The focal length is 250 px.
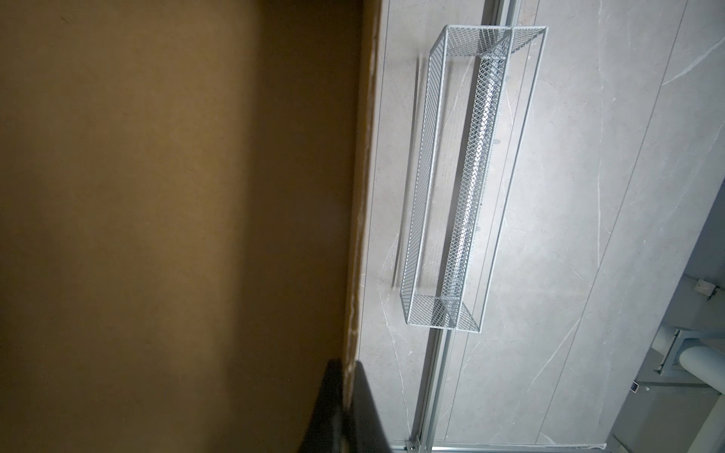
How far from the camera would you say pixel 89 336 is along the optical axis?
11.5 cm

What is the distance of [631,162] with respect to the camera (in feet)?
1.72

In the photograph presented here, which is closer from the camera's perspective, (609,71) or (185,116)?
(185,116)

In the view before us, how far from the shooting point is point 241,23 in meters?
0.09

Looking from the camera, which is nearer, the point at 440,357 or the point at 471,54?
the point at 471,54

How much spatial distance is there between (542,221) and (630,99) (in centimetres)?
26.2

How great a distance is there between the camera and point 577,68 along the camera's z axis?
0.48 meters

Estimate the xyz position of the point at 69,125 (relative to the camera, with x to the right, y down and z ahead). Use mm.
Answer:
(-105, -36, 95)

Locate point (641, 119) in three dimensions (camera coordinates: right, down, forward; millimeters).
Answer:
(582, -199, 504)

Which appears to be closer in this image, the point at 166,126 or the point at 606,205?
the point at 166,126

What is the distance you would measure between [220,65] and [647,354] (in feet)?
3.40

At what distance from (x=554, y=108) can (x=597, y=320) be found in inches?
19.07

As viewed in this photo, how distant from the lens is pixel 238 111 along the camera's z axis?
9.6cm

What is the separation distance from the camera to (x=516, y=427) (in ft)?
2.25

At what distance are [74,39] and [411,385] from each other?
756 mm

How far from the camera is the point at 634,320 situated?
24.27 inches

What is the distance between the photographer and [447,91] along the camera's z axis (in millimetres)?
485
